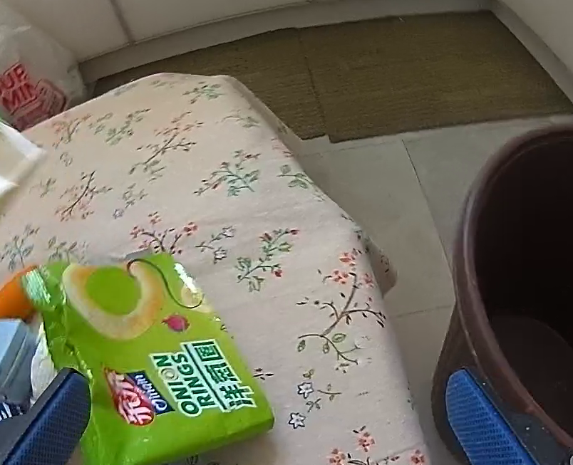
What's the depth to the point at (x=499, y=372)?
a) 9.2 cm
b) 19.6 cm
b
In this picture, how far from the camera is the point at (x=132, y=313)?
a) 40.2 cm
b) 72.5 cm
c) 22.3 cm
c
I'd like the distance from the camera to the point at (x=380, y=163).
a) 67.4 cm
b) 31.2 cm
a
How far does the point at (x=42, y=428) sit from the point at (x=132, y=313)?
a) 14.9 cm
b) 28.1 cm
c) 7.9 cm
a
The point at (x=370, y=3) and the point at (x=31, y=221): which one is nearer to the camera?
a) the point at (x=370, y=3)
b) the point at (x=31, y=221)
b
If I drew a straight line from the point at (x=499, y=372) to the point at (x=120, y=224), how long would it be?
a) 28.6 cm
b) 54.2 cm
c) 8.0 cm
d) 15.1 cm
a
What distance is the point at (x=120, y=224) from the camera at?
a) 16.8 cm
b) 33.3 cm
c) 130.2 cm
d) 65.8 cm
b
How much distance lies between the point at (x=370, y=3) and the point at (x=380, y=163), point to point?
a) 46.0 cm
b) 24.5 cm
a
